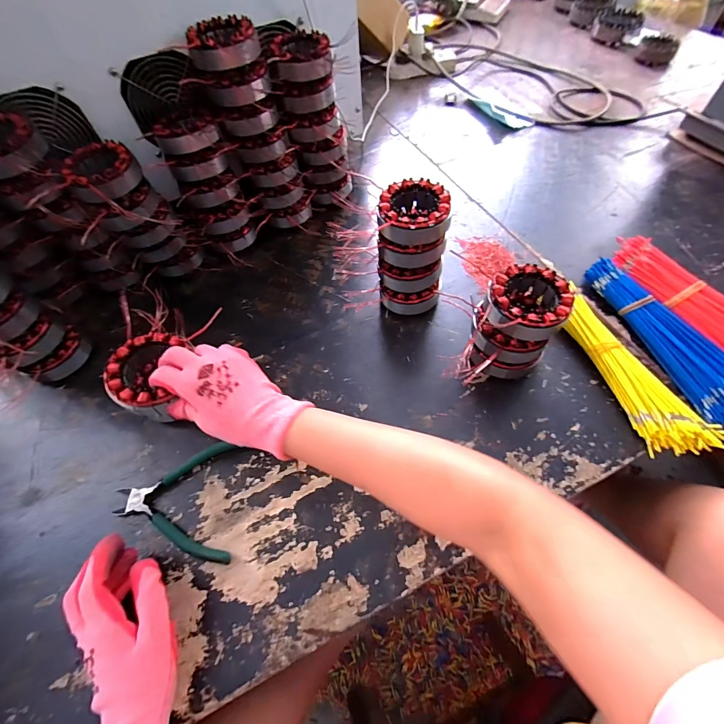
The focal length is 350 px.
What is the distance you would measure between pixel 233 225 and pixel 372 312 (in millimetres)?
266

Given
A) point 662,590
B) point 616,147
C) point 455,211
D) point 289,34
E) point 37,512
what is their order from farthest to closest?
1. point 616,147
2. point 455,211
3. point 289,34
4. point 37,512
5. point 662,590

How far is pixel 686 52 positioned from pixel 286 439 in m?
1.377

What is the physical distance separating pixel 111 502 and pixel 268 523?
7.08 inches

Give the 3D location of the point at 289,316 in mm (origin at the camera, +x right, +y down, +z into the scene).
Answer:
(-109, -69, 536)

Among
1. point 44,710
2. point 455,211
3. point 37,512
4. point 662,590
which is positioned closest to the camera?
point 662,590

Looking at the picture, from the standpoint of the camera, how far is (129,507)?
0.389 metres

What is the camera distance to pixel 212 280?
1.927 feet

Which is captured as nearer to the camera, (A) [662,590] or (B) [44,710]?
(A) [662,590]

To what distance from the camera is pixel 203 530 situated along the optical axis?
0.380m

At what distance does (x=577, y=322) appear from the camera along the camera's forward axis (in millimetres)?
451

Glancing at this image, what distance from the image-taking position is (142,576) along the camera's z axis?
0.314 meters

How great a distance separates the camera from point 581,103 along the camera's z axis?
777 mm

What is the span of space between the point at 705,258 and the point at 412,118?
0.609 metres

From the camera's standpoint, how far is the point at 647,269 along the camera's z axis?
49.0cm

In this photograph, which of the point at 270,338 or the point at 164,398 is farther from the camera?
the point at 270,338

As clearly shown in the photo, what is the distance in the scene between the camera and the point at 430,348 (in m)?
0.486

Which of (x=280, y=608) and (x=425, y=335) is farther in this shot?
(x=425, y=335)

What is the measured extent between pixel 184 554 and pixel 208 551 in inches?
0.98

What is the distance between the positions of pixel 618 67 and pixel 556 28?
0.243m

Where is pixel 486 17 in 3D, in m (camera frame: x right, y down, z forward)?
(0.355, -0.982, 1.011)

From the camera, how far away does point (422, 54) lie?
0.849 meters

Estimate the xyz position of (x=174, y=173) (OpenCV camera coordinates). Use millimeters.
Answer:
(-273, -275, 517)
